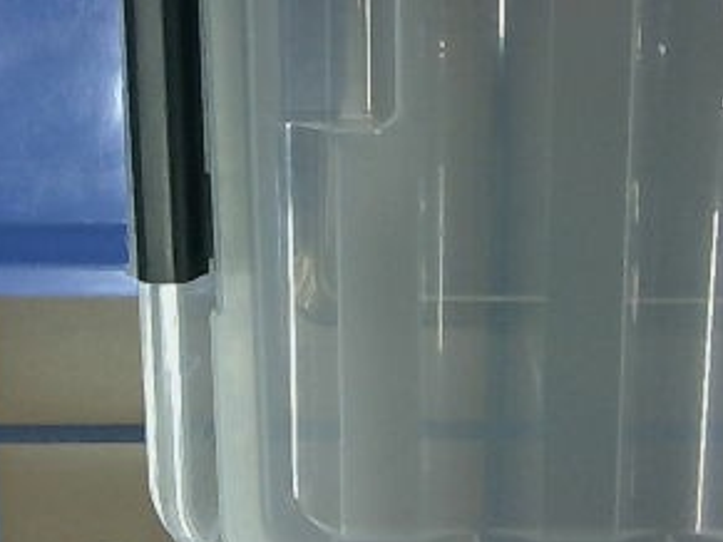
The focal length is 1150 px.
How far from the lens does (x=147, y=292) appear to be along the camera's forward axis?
336 mm

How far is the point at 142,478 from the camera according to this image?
0.551 m

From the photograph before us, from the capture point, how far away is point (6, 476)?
0.554m

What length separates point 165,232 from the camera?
12.89 inches

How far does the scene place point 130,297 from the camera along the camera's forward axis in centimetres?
52.3

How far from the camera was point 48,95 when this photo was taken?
1.628 feet

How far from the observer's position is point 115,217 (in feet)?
1.682

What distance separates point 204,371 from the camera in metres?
0.348

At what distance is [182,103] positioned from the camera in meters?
0.319
